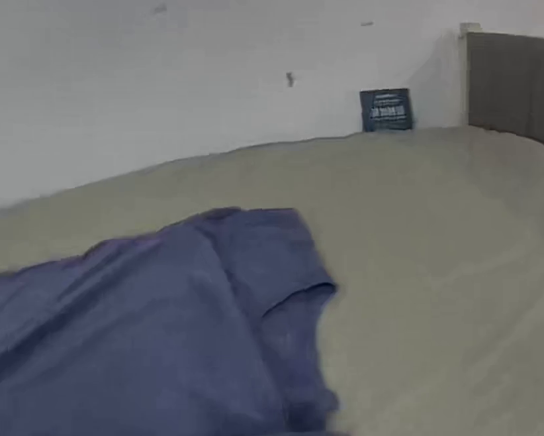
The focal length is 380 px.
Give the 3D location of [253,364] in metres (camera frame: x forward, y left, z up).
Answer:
(0.336, 0.016, -0.138)

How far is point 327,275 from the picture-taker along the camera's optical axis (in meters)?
0.461

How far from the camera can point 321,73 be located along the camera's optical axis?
1153 mm

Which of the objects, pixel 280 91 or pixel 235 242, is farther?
pixel 280 91

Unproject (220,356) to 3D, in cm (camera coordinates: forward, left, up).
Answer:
(35.1, 4.9, -13.6)

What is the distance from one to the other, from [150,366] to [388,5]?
125.5cm

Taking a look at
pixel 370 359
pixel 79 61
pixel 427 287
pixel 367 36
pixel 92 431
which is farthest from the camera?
pixel 367 36

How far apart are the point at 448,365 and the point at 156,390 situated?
283 mm

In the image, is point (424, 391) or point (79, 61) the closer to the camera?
point (424, 391)

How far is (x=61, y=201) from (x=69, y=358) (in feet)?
2.289

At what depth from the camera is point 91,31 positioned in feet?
3.098

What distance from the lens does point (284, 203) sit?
0.682 m

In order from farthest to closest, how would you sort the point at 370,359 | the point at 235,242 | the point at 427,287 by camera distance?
the point at 235,242 → the point at 427,287 → the point at 370,359

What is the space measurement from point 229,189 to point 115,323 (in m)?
0.434

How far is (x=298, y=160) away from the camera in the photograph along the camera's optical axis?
0.925 meters

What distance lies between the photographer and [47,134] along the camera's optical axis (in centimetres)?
101.8

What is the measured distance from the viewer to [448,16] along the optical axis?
1.149 m

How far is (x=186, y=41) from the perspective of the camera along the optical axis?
3.366 feet

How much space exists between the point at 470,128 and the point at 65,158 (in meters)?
1.232

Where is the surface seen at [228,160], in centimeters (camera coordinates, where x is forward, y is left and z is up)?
(100.8, 11.4, 15.6)

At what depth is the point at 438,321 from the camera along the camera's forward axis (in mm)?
377

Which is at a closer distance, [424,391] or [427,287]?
[424,391]

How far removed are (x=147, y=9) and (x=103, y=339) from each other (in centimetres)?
96.2
